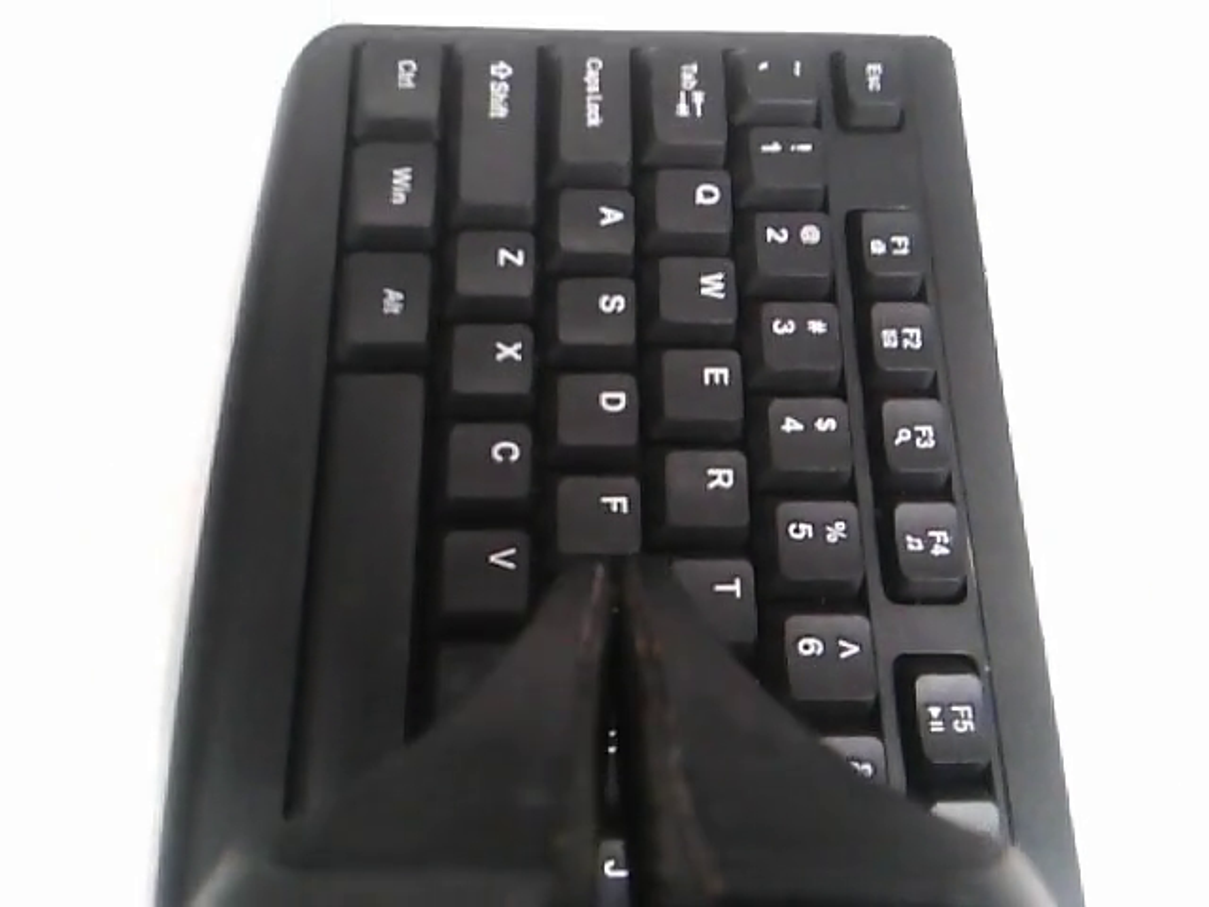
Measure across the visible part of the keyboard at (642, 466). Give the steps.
Actual size ≈ 14.3 cm
Opposite edges: (215, 465), (1012, 467)
Size in the image = √((1012 − 215)² + (467 − 465)²) = 797 px
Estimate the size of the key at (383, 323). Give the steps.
Actual size ≈ 2.2 cm
Opposite edges: (381, 368), (387, 253)
Size in the image = √((387 − 381)² + (368 − 253)²) = 115 px
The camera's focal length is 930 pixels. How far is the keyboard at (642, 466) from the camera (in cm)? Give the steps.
Depth = focal length × actual size / size in the image = 930 × 14.3 / 797 = 16.7 cm
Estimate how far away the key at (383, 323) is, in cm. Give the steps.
Depth = focal length × actual size / size in the image = 930 × 2.2 / 115 = 17.8 cm
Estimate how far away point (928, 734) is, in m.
0.150
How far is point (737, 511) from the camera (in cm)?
16.1
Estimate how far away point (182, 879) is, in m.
0.145
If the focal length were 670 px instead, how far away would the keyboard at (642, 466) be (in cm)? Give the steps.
Depth = focal length × actual size / size in the image = 670 × 14.3 / 797 = 12.0 cm
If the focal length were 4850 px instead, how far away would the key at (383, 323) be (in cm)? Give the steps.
Depth = focal length × actual size / size in the image = 4850 × 2.2 / 115 = 92.8 cm
